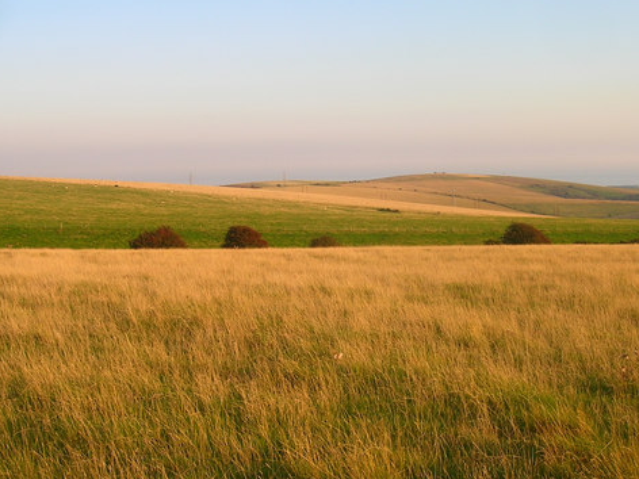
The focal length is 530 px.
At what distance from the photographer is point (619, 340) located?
20.1 feet

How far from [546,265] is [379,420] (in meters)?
13.7

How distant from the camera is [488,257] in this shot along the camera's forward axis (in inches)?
800

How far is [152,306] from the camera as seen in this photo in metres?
8.68

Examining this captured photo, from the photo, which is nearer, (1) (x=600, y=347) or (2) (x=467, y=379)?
(2) (x=467, y=379)

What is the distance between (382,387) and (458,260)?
50.5ft

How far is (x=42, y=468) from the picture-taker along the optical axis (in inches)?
132

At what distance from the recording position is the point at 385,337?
6439mm

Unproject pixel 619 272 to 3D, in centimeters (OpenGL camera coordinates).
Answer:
(807, -90, -1364)

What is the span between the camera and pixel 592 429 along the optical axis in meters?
3.52

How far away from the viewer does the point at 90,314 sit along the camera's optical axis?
27.0ft

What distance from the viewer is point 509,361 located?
5.28 m

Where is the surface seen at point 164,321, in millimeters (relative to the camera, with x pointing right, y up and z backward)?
(-2195, -1173, -7732)

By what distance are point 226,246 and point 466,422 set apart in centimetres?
3046

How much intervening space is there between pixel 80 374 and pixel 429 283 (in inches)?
321

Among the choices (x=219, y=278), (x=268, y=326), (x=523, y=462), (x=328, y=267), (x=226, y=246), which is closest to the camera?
(x=523, y=462)

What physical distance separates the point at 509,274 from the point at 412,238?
111ft

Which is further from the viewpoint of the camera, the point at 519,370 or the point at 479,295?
the point at 479,295

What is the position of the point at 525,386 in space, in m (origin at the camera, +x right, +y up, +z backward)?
(1.78, -1.27, -4.43)

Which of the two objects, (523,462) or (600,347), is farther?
(600,347)

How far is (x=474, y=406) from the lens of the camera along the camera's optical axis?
414 centimetres

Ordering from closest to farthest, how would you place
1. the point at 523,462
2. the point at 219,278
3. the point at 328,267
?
1. the point at 523,462
2. the point at 219,278
3. the point at 328,267

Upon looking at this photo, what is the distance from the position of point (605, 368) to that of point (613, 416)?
1.34m
